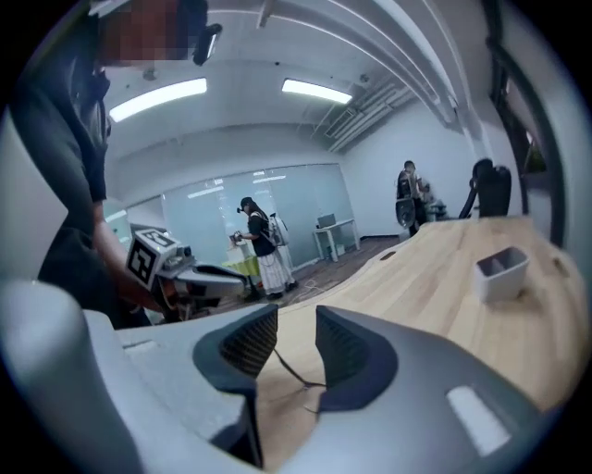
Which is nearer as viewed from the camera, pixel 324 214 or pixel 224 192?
pixel 224 192

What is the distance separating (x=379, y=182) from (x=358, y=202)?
0.862m

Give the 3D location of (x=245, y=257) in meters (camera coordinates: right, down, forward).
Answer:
(-0.770, 0.335, 1.992)

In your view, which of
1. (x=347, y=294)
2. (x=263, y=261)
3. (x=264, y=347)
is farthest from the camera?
(x=263, y=261)

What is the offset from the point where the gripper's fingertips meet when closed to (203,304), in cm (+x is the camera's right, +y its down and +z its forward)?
(-16.1, 7.1, 10.3)

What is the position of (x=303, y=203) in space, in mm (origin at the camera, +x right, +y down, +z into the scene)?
(162, -792, 3375)

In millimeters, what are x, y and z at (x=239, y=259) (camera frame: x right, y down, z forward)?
(-856, 358, 1950)

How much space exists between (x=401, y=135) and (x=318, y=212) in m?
2.718

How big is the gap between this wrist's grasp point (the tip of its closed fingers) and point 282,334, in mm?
294

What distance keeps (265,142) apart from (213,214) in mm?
2100

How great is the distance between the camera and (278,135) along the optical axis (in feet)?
10.206

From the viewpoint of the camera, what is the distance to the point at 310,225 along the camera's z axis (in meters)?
3.426

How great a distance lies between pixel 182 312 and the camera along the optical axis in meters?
0.175

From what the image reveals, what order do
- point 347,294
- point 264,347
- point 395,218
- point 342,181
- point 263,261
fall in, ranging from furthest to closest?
1. point 342,181
2. point 395,218
3. point 263,261
4. point 347,294
5. point 264,347

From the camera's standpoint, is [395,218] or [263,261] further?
[395,218]

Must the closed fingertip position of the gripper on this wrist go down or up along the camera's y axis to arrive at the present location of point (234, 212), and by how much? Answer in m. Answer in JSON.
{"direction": "up", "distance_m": 0.530}

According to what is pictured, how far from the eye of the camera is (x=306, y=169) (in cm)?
342.6

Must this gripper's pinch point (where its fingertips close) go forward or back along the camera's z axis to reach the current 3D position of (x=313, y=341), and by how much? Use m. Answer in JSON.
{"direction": "forward", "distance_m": 0.165}

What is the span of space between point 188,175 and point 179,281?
10.781 feet

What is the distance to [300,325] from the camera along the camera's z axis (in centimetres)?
33.9

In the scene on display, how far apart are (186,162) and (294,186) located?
8.270ft

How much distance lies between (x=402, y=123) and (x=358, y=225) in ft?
9.615

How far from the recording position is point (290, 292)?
220.4 centimetres

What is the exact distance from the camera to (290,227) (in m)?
3.229

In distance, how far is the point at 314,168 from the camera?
3522mm

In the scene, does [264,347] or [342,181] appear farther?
[342,181]

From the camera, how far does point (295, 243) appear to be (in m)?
3.264
